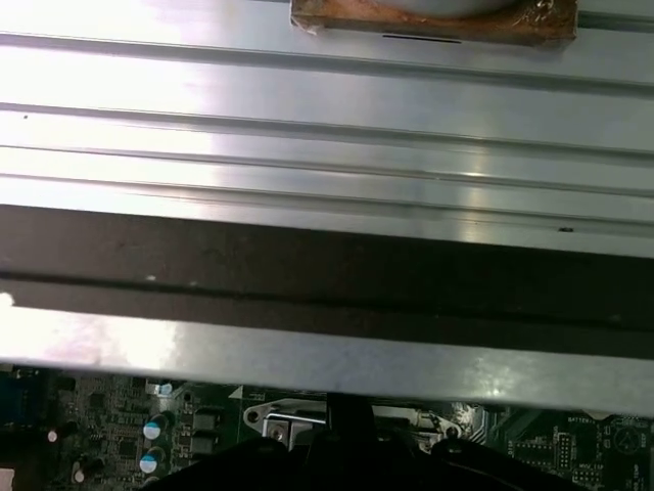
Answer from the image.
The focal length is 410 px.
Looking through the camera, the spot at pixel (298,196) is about 23.1 cm away.
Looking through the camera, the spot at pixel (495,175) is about 23.1 cm away.
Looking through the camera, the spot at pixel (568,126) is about 23.0 cm away.
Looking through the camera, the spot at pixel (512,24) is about 22.1 cm away.
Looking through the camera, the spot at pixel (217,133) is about 23.0 cm away.
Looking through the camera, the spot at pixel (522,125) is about 23.0 cm away.
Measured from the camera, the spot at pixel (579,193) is 23.3 cm away.
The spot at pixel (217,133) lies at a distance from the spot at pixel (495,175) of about 16.0 cm.
